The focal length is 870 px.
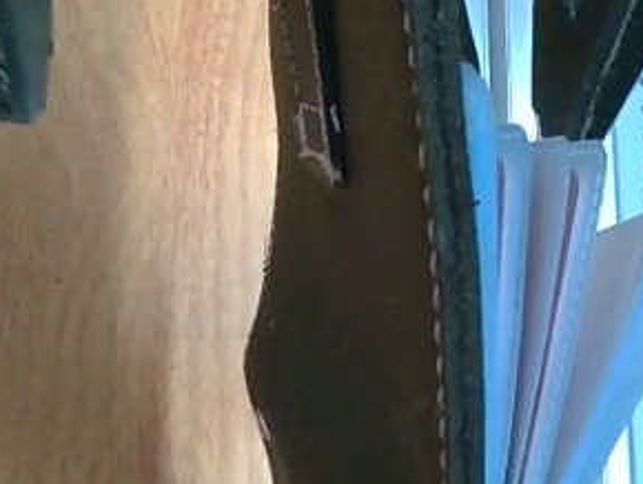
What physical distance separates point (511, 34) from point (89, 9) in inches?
5.32

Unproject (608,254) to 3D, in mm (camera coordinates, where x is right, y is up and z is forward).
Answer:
(33, -1, 98)

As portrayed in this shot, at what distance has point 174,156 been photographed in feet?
0.838

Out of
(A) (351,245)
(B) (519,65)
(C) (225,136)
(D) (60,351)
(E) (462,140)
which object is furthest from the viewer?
(B) (519,65)

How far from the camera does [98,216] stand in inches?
9.66

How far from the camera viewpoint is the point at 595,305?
0.095 m

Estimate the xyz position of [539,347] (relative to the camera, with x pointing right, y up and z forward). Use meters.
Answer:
(0.023, -0.011, 0.089)

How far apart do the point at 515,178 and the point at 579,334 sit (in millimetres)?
19

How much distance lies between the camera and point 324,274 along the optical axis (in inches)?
4.34

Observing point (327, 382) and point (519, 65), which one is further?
point (519, 65)

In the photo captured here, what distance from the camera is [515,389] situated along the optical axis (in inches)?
3.49

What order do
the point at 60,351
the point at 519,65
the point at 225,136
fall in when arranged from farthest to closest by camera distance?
the point at 519,65 → the point at 225,136 → the point at 60,351

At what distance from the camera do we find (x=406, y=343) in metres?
0.087

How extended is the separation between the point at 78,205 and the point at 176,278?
0.104 feet

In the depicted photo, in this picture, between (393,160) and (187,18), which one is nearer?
(393,160)

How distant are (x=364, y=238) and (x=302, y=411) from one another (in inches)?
1.63

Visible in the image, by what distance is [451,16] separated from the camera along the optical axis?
0.080m

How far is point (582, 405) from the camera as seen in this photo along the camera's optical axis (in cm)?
9.1

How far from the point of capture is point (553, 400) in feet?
0.292

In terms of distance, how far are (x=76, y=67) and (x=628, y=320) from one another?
0.198 metres

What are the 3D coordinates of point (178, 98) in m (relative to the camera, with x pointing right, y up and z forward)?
(-0.040, 0.040, 0.260)

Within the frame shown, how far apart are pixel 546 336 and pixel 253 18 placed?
20.4 cm

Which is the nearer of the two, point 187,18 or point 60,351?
point 60,351
